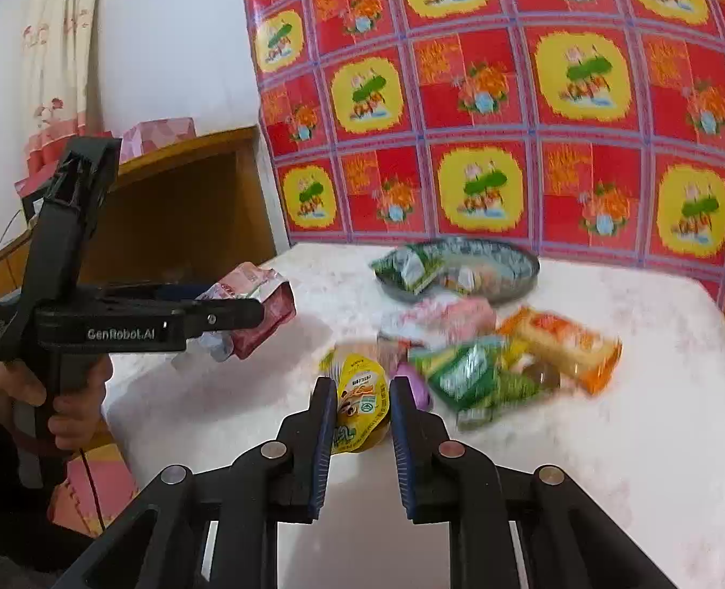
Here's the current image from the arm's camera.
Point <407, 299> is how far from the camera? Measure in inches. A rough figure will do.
13
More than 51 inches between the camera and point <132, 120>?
No
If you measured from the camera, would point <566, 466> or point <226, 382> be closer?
point <566, 466>
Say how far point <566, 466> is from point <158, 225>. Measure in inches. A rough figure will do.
36
